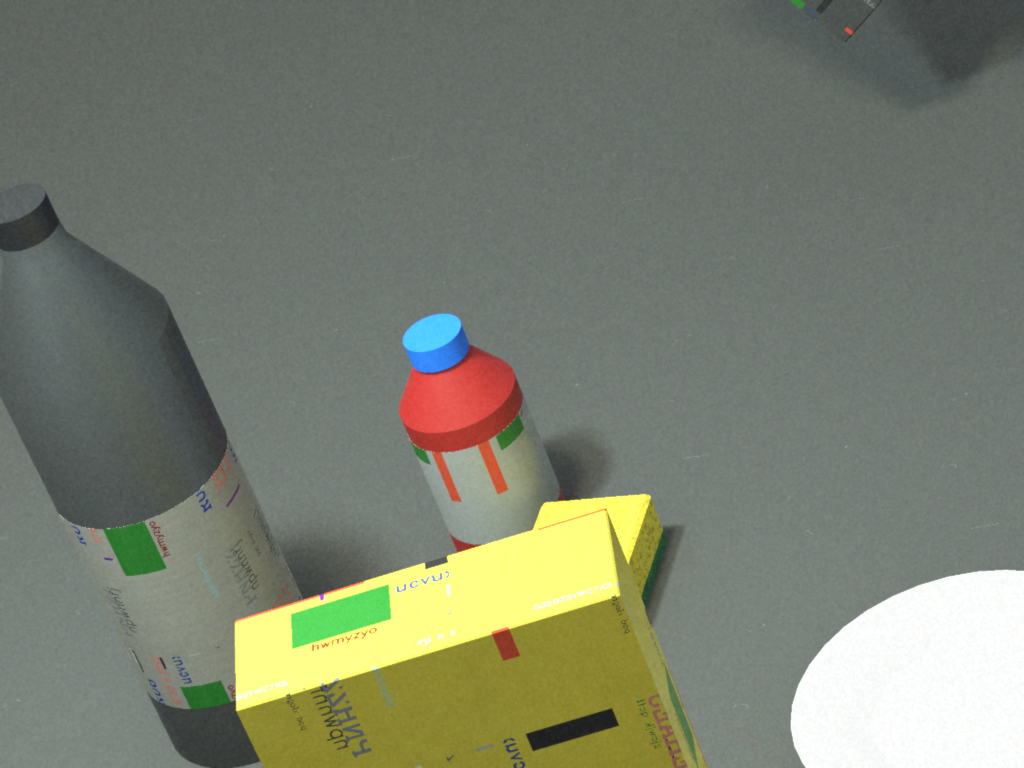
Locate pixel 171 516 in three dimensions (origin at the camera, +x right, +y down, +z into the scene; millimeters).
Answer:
(-158, 61, 1755)

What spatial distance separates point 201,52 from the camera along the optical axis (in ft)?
7.985

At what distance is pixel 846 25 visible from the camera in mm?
2034

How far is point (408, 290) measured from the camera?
2132 millimetres

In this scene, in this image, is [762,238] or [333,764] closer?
[333,764]

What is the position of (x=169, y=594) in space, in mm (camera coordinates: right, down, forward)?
(-161, 99, 1777)

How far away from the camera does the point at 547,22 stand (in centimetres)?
232.3

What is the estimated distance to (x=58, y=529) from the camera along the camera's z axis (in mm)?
2053

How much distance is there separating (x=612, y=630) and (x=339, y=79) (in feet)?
2.905

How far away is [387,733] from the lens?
1546 mm

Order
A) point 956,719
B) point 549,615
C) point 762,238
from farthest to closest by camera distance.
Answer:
1. point 762,238
2. point 956,719
3. point 549,615

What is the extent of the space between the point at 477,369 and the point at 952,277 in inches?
10.95

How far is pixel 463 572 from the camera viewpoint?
1558 mm

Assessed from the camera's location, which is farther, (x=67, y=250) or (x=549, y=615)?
(x=67, y=250)

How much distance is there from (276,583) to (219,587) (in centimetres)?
3.8

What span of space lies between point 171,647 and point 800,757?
0.311 meters

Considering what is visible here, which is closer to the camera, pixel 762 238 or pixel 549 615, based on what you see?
pixel 549 615

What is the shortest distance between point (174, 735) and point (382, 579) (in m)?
0.312

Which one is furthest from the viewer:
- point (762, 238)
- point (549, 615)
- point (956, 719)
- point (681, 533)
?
point (762, 238)

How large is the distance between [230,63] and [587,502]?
0.640 m

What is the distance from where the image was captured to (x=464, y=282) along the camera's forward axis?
212.0cm

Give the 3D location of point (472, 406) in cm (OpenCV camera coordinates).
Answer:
(-1.9, 1.1, 185.1)

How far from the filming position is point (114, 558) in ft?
5.804
